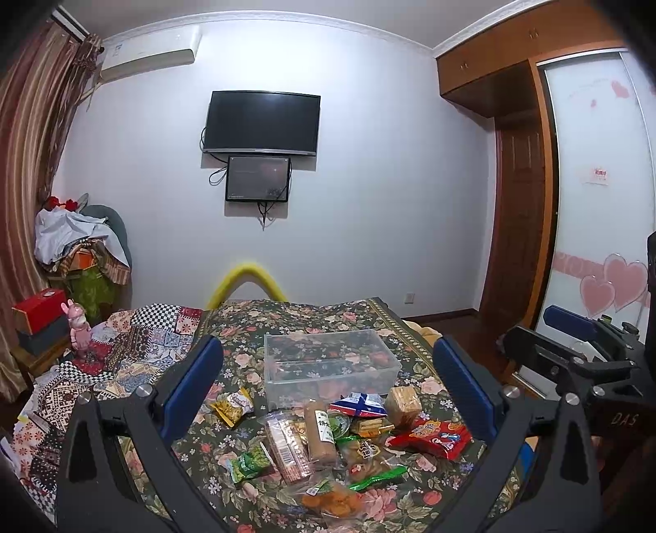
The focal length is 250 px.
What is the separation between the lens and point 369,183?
5.597 ft

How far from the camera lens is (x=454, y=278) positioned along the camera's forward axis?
212.7cm

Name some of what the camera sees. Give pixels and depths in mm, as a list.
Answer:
- patchwork quilt [135, 349]: 761 mm

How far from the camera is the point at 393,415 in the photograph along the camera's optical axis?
0.34m

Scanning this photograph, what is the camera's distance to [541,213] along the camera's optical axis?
1.46 meters

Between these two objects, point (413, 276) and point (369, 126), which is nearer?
point (369, 126)

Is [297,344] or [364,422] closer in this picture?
[364,422]

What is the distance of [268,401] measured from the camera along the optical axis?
39.0 centimetres

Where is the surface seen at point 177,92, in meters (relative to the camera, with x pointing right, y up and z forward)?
(-1.046, 1.187, 1.200)

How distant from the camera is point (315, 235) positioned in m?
1.70

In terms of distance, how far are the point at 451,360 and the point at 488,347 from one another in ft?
6.98

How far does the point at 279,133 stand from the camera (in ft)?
4.62

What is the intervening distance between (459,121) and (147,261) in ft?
9.06

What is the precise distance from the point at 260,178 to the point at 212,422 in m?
1.37

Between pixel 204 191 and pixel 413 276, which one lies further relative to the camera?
pixel 413 276

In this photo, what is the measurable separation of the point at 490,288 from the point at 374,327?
1.89 meters

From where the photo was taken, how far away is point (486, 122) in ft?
6.08

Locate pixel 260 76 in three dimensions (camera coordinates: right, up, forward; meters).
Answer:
(-0.469, 1.293, 1.327)
